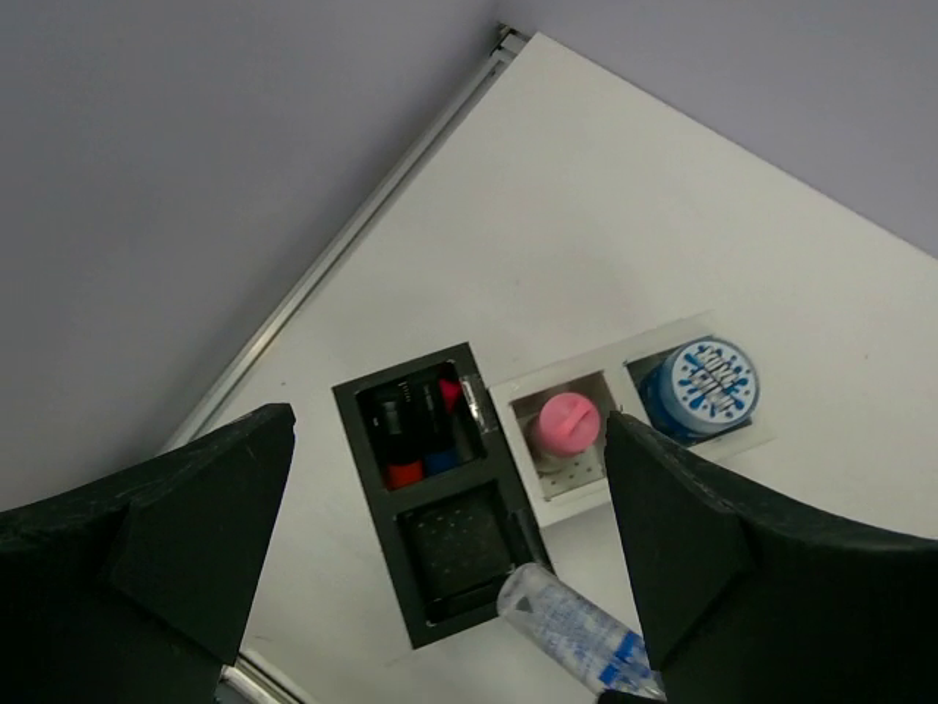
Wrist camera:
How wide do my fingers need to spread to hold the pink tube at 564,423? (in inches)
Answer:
Something like 1.7 in.
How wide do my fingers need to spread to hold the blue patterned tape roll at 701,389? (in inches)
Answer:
Something like 3.0 in.
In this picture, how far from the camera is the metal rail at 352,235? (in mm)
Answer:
About 607 mm from the camera.
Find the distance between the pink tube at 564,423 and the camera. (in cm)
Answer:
Depth: 38.9 cm.
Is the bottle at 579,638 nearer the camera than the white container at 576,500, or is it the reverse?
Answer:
The bottle is nearer the lens.
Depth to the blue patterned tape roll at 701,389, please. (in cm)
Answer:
Its depth is about 38.9 cm.
